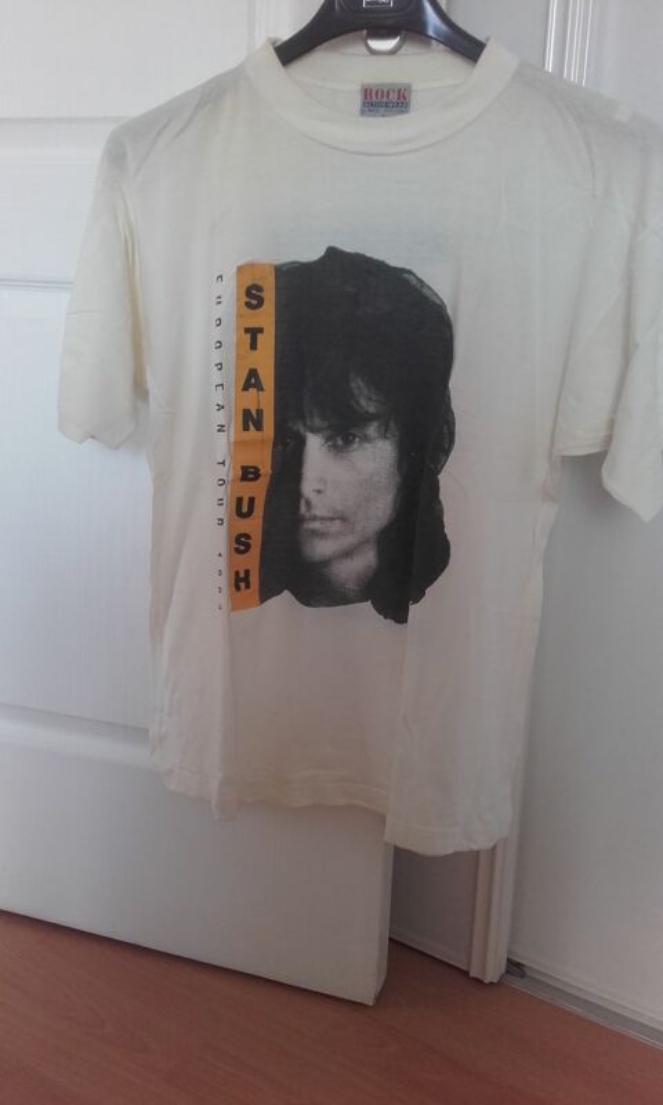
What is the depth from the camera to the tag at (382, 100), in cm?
75.0
